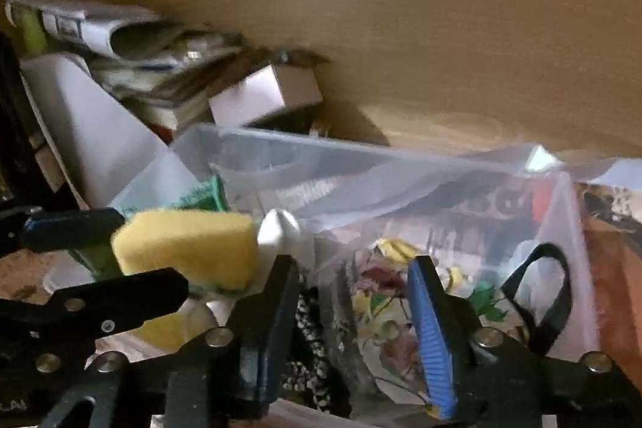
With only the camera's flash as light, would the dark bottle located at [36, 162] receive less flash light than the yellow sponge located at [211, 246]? Yes
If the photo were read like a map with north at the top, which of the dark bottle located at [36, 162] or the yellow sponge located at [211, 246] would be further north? The dark bottle
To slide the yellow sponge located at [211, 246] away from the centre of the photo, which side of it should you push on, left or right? Right
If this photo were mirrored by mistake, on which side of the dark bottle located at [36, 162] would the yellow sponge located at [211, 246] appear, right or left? Left
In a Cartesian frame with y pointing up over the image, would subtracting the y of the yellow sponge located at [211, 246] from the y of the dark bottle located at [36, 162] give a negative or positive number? Positive
